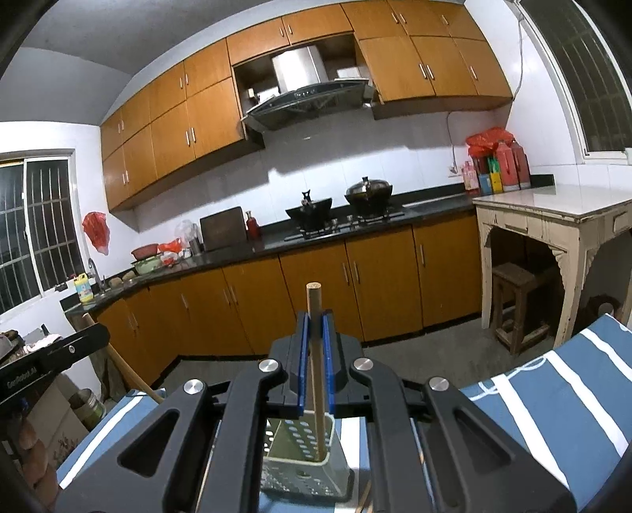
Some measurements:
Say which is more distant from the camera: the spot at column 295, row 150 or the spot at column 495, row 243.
spot at column 295, row 150
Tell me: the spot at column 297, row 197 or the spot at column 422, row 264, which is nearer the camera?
spot at column 422, row 264
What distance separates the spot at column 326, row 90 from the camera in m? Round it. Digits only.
1.2
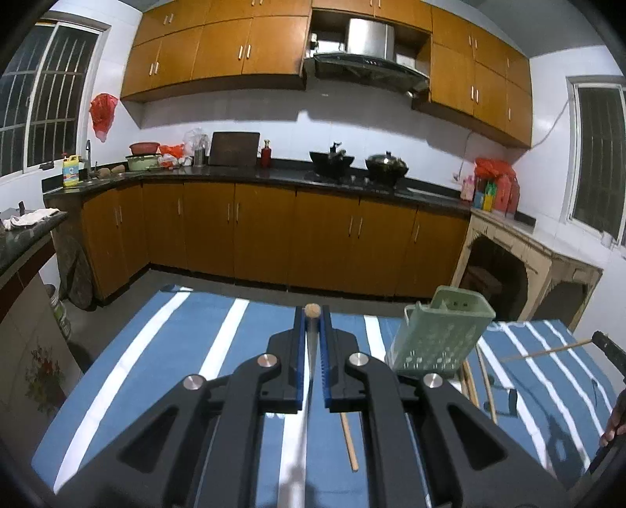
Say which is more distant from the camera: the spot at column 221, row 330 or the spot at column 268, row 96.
spot at column 268, row 96
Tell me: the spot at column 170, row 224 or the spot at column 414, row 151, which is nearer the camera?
spot at column 170, row 224
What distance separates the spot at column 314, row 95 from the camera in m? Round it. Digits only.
1.6
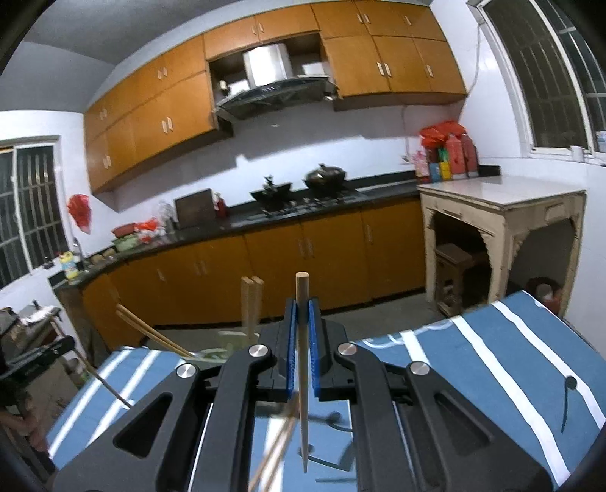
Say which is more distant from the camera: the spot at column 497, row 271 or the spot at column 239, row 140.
spot at column 239, row 140
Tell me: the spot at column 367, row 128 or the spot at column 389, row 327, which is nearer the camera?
spot at column 389, row 327
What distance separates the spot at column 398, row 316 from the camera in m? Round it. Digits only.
1.4
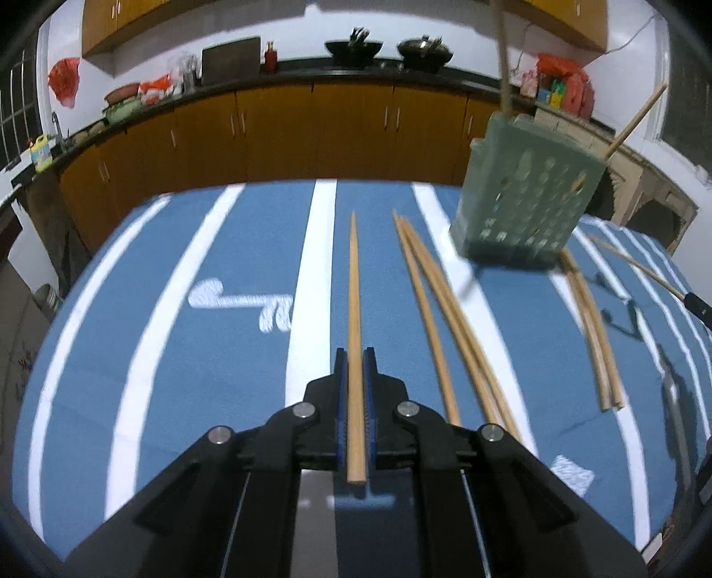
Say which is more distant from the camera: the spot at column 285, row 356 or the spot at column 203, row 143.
spot at column 203, row 143
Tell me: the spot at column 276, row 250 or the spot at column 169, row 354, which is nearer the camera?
spot at column 169, row 354
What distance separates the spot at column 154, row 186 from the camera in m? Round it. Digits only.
1.3
